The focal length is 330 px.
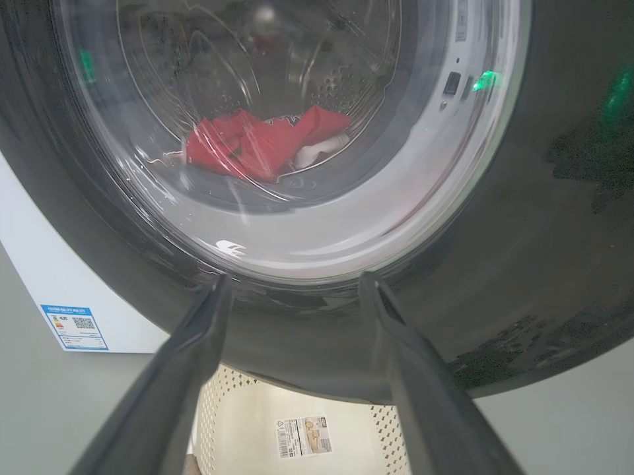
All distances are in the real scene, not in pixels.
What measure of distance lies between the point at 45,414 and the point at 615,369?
101.6cm

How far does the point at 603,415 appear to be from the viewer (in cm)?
56.9

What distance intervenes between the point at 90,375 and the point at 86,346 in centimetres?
4.6

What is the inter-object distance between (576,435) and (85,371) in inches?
31.57

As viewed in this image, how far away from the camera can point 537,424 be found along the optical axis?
537 mm

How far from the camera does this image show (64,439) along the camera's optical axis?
40.4cm

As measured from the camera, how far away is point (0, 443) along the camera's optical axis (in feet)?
1.258

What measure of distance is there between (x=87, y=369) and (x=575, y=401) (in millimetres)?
837

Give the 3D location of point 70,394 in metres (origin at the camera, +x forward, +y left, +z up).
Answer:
(0.449, 0.372, -0.238)

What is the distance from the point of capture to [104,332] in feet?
1.496

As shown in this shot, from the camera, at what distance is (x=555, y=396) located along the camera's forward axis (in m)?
0.585

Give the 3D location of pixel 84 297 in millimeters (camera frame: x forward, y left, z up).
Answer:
(406, 313, -82)

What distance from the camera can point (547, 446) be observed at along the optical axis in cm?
51.1

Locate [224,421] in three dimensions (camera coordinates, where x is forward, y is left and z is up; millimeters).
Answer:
(453, 134, -267)

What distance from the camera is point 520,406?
0.560 meters

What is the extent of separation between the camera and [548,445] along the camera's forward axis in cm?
51.3
